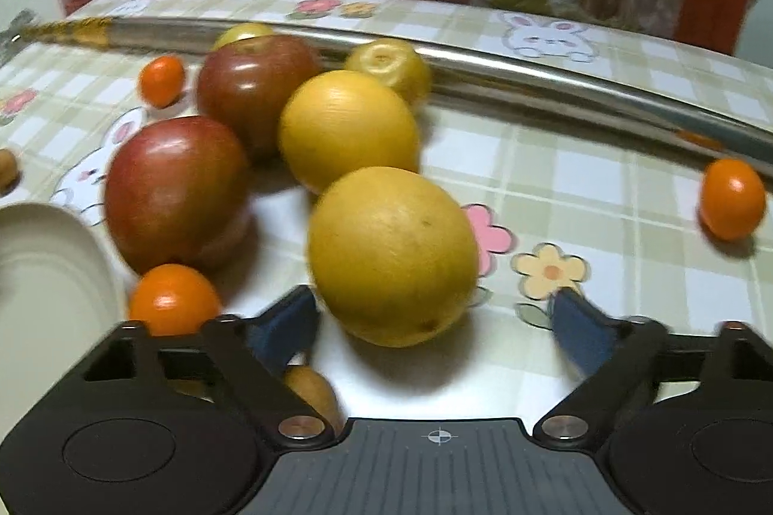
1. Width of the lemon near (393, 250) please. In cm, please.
4.5
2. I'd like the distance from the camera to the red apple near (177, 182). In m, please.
0.139
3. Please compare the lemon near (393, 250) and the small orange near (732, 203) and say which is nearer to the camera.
lemon
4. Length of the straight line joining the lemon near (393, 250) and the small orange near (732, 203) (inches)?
6.3
